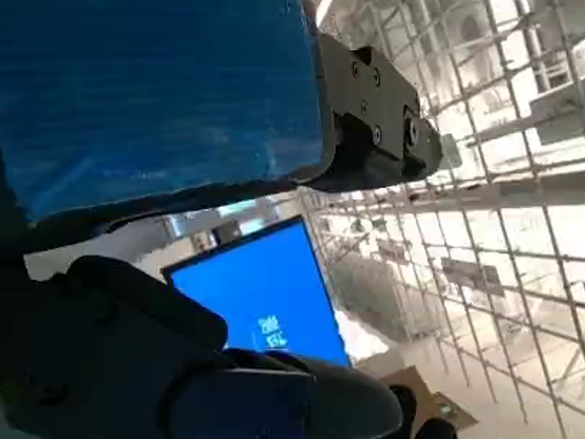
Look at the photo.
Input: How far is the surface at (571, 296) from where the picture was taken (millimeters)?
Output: 3663 millimeters
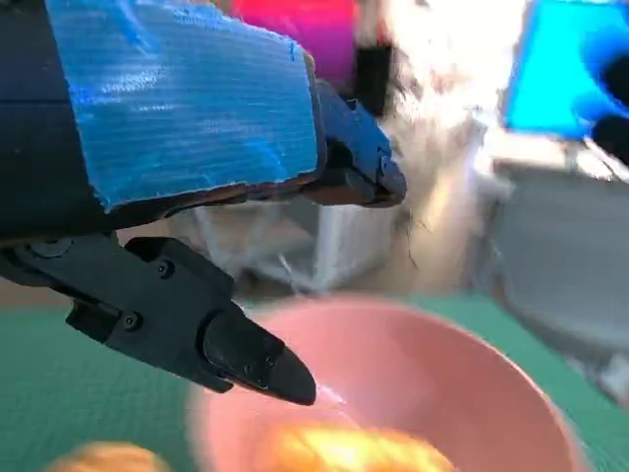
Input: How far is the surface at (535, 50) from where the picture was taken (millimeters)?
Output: 1060 millimeters
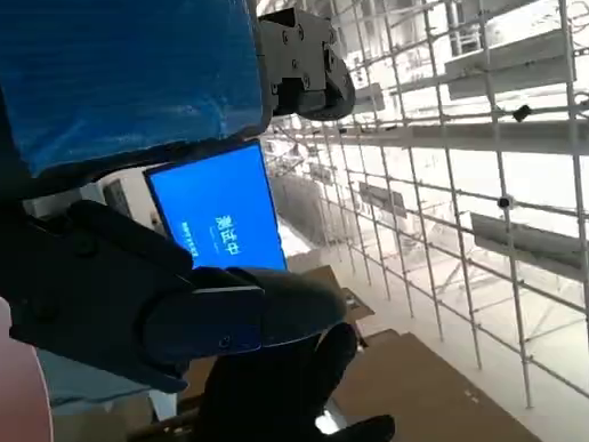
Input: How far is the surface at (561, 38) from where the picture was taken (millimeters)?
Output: 2632 millimeters
